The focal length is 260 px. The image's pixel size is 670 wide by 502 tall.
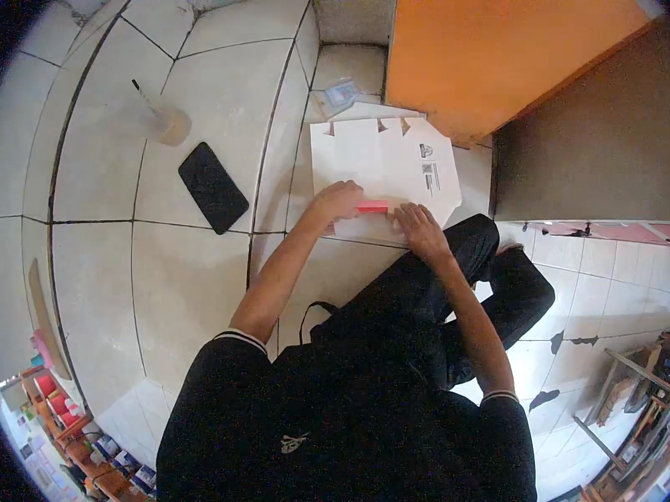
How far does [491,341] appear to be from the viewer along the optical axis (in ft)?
1.173

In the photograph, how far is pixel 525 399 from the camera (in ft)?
3.395

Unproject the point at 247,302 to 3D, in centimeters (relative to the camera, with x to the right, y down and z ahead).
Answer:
(-12.8, 7.5, 35.5)

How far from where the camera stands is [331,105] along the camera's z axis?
0.597 m

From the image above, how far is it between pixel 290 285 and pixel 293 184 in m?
0.333

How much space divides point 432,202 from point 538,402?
1547mm

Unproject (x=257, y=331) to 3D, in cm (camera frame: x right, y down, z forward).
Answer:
(-11.1, 11.4, 34.2)

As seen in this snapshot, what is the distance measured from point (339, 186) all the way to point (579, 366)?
6.320ft

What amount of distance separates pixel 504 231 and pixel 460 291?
90.3 cm

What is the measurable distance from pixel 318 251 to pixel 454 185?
365mm

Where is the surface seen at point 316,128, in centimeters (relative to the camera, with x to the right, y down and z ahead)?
(-5.0, -30.9, 59.7)

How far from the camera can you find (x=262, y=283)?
14.52 inches

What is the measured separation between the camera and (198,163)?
15.97 inches

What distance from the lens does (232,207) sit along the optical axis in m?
0.410

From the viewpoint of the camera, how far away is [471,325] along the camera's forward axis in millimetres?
392

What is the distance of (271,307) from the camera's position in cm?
35.7

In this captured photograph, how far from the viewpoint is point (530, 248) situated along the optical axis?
986 mm

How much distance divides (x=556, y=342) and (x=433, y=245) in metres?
1.258
